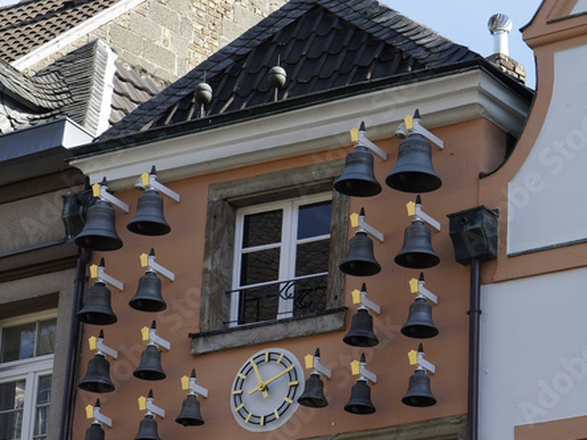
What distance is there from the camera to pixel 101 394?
20.4m

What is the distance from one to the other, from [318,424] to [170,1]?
10434 mm

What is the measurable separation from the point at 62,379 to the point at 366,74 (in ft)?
13.1

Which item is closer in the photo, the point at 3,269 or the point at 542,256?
the point at 542,256

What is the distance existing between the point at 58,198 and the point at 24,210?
0.45 meters

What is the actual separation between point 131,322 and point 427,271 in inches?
124

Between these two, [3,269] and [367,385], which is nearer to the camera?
[367,385]

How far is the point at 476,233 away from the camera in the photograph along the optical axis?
1847 centimetres

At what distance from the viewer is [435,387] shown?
1830cm

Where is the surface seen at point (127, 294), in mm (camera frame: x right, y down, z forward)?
(-1515, 685, 20736)

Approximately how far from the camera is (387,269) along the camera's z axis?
1913cm

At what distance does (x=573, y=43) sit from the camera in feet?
62.5

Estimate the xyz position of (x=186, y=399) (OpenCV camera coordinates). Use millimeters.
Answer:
(-918, 1534, 19416)

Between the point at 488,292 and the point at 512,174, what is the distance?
106 cm

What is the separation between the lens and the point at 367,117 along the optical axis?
1972 centimetres

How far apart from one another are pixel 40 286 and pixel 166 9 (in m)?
7.31

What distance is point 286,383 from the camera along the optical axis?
63.1ft

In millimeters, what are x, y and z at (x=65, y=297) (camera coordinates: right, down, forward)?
(-2148, 731, 21357)

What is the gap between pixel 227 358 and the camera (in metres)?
19.7

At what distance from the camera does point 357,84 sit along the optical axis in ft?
64.9
